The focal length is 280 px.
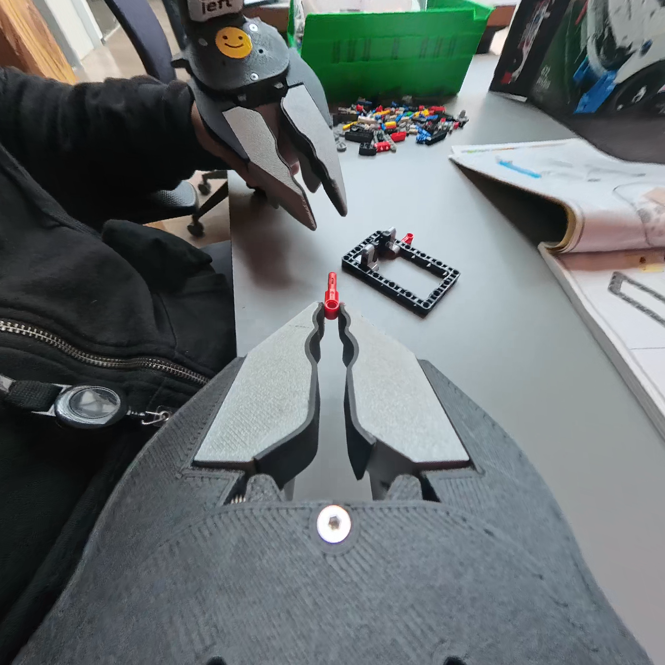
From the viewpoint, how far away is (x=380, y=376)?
0.089 metres

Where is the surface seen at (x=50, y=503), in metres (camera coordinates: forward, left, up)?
(0.143, 0.145, -0.088)

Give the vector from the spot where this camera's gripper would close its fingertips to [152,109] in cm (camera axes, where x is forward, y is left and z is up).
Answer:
(10.0, 16.2, 18.8)

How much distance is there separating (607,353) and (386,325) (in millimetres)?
157

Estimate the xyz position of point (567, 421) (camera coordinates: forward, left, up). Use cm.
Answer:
(17.2, -14.5, -5.5)

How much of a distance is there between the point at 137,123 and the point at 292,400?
1.064 feet

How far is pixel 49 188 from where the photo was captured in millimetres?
281

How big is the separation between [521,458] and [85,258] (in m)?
0.274

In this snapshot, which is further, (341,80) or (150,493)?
(341,80)

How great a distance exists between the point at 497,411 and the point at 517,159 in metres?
0.347

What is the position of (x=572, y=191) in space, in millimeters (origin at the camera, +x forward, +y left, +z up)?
(256, -221, 130)

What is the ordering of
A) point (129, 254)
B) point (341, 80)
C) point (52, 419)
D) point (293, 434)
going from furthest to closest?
1. point (341, 80)
2. point (129, 254)
3. point (52, 419)
4. point (293, 434)

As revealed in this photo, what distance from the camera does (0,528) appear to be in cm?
12.8

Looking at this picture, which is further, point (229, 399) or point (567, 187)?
point (567, 187)

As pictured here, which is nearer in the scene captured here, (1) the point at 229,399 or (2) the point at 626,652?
(2) the point at 626,652

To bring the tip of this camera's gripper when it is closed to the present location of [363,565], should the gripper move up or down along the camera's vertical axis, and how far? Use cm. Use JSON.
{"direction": "down", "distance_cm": 5.1}

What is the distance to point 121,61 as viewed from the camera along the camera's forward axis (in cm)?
295.8

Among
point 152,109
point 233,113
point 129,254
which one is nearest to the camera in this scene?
point 233,113

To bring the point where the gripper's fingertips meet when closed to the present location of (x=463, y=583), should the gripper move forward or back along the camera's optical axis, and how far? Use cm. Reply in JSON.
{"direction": "back", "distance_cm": 11.0}

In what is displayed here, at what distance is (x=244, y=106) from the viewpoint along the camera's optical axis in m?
0.207

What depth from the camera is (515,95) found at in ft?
1.597

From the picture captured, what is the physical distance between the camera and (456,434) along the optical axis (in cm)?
7.1

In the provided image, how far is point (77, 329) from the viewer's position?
0.181 m

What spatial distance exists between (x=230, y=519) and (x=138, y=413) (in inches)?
5.92

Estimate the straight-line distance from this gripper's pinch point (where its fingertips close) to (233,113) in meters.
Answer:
0.169

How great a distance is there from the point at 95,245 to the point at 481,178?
399 millimetres

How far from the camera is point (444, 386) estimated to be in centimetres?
8.5
